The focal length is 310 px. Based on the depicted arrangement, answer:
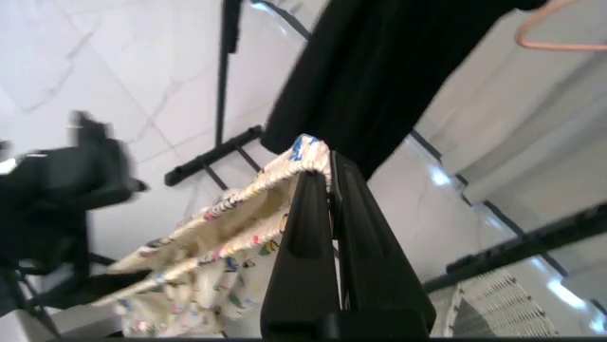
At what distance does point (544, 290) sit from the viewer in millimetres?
1174

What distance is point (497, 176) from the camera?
3.794 feet

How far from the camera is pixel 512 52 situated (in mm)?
1036

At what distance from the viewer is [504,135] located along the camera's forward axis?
1.10 metres

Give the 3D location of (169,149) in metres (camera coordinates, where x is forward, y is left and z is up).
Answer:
(1.069, 0.459, 0.076)

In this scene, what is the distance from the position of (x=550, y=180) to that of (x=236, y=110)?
47.58 inches

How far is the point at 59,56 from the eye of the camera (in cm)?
114.2

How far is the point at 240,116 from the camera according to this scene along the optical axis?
48.62 inches

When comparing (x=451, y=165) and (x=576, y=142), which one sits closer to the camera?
(x=576, y=142)

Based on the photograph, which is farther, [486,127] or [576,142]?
[486,127]

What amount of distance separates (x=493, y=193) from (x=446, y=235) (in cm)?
25.4

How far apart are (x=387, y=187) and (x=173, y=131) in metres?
0.85

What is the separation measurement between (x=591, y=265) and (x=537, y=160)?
19.28 inches

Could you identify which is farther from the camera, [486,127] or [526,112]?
[486,127]

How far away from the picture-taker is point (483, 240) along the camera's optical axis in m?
1.22

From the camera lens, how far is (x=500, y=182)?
1.16m

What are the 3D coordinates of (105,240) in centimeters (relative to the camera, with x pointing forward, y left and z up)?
(87.3, 56.0, -19.9)

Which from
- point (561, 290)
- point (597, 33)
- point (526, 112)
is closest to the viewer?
point (597, 33)

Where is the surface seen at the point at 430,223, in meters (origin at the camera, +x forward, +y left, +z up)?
(1.201, -0.506, -0.205)

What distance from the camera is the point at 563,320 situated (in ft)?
3.70

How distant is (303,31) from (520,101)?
3.464 feet

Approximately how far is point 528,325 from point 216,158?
3.181 ft

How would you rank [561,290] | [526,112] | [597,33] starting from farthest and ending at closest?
[561,290]
[526,112]
[597,33]
